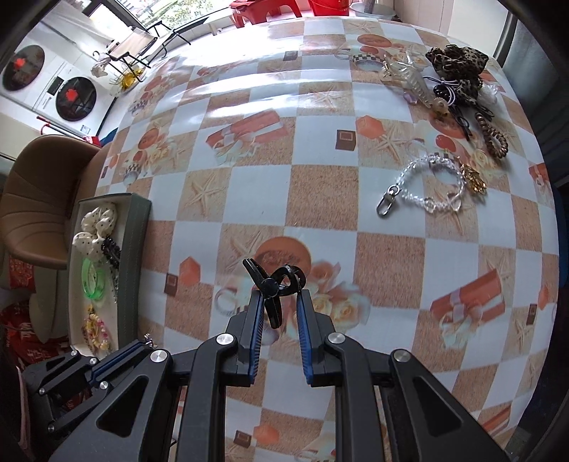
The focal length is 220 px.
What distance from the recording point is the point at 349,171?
0.192 m

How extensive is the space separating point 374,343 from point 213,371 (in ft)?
0.509

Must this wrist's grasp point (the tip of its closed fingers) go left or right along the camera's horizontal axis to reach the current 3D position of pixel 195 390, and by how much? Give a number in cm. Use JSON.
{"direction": "left", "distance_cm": 2.6}

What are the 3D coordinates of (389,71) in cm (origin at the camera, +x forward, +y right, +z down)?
(17.9, 13.5, -20.9)

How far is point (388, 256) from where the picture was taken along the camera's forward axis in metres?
0.173

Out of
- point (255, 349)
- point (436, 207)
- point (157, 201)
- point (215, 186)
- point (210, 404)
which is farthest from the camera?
point (157, 201)

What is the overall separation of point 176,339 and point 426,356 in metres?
0.265

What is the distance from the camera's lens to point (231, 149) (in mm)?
231

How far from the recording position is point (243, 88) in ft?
0.801

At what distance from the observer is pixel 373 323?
0.551 ft

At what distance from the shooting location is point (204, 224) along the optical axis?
0.740 feet

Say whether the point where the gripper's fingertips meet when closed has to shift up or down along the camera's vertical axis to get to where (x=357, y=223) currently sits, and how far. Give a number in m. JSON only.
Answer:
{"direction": "up", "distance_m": 0.053}

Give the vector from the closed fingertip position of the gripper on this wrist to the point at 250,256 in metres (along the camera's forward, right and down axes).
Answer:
(0.077, -0.028, -0.023)

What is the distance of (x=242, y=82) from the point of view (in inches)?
9.73

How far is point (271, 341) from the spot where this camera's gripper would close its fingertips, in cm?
8.2

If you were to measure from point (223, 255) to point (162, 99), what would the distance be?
32.8 centimetres

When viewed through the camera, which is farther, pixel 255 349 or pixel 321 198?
pixel 321 198

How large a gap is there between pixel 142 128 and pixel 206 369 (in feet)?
1.334

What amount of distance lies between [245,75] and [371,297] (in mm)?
326

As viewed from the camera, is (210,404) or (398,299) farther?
(398,299)

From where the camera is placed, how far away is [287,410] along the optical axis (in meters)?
0.173

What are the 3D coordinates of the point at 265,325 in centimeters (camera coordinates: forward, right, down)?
(19.2, -1.2, 7.7)

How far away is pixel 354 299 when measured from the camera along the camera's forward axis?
0.176 meters

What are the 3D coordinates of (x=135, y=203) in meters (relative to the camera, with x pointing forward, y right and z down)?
(0.228, -0.179, -0.049)

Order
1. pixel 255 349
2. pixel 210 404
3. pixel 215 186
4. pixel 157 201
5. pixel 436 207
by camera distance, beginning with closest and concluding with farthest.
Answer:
pixel 210 404, pixel 255 349, pixel 436 207, pixel 215 186, pixel 157 201

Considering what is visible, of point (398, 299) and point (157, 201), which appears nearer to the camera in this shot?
point (398, 299)

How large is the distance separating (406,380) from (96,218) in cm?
39.7
